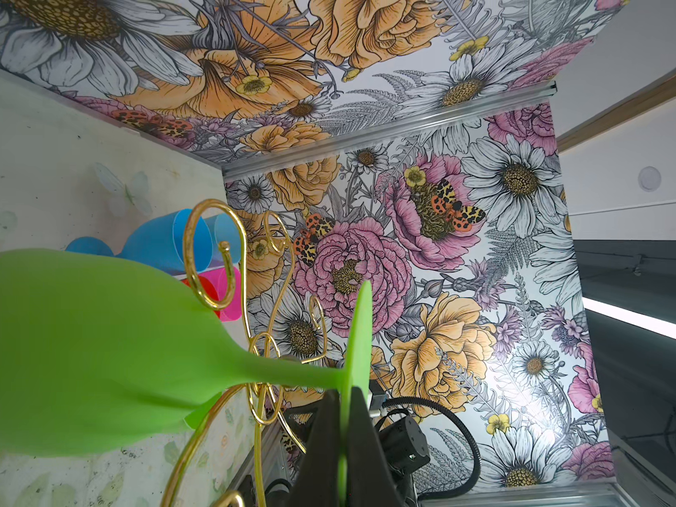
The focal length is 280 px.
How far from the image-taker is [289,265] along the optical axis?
2.947 ft

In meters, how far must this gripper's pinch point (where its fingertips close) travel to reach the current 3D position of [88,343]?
0.091

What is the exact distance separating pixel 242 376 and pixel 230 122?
629mm

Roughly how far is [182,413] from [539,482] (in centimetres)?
109.8

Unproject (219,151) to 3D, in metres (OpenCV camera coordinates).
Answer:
(-0.322, -0.258, 0.771)

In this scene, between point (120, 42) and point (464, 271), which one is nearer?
point (120, 42)

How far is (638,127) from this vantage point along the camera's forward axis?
64.61 inches

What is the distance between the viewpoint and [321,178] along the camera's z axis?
86.6 centimetres

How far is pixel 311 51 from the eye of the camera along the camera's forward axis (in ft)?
1.489

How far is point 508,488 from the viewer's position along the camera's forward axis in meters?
0.836

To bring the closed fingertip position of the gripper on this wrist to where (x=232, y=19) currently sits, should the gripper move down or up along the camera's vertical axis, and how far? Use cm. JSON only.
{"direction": "up", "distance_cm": 33.2}

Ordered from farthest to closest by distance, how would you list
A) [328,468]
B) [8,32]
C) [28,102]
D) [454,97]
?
1. [454,97]
2. [28,102]
3. [8,32]
4. [328,468]

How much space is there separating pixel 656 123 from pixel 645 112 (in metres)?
0.088

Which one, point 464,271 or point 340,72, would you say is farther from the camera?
point 464,271

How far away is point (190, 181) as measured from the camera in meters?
0.682

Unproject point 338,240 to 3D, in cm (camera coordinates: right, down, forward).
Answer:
(0.0, -3.9, 86.9)

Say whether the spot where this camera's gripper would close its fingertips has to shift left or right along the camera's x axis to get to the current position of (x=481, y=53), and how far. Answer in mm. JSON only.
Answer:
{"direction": "right", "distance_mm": 290}

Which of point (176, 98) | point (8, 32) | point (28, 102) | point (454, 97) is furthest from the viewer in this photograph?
point (454, 97)

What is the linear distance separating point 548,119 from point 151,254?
0.971m

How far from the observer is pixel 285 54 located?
45.0cm

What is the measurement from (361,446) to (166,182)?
670mm

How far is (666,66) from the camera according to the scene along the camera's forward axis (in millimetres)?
1447

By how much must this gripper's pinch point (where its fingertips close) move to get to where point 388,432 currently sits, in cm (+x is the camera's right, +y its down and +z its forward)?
(8.2, 22.4, 37.6)

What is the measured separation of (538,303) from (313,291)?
64.9 cm

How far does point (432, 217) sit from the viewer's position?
0.824 metres

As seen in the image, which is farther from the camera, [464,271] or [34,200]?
[464,271]

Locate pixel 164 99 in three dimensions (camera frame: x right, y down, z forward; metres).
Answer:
(-0.303, -0.252, 0.495)
